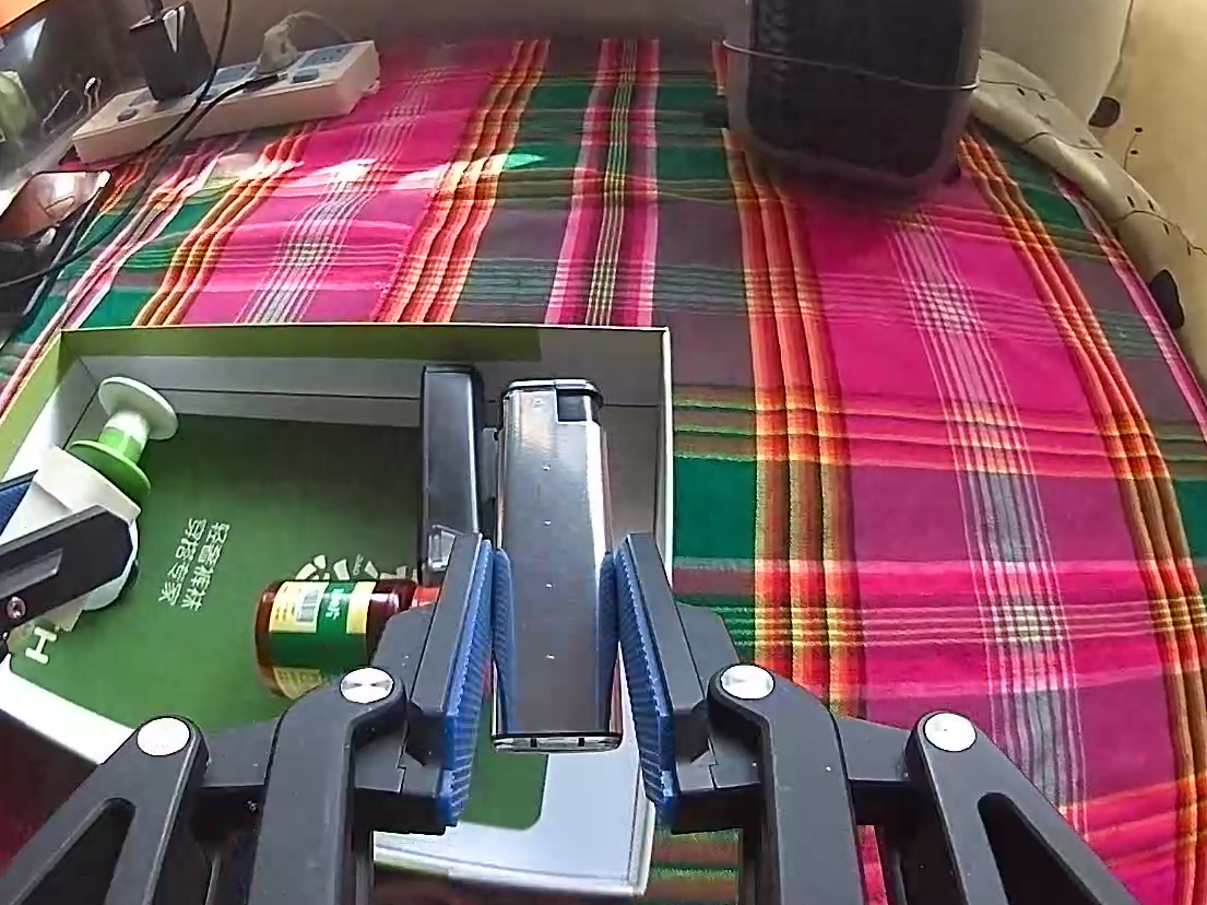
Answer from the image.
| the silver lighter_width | 0.7 in |
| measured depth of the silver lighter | 4.7 in |
